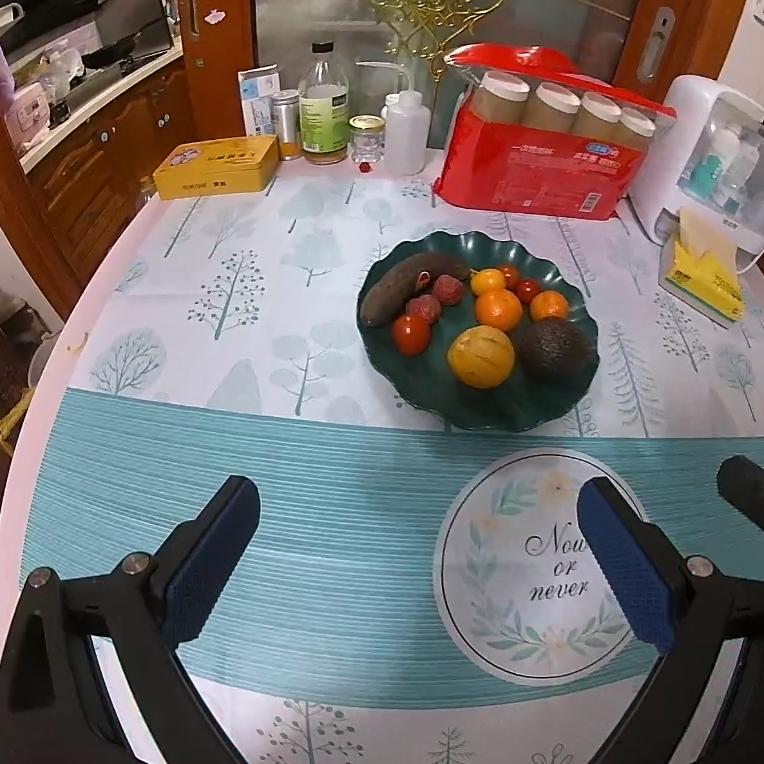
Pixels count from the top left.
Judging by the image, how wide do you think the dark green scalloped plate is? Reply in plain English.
24 centimetres, roughly.
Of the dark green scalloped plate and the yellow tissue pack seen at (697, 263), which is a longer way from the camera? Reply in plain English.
I think the yellow tissue pack.
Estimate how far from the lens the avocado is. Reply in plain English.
Its depth is about 33 centimetres.
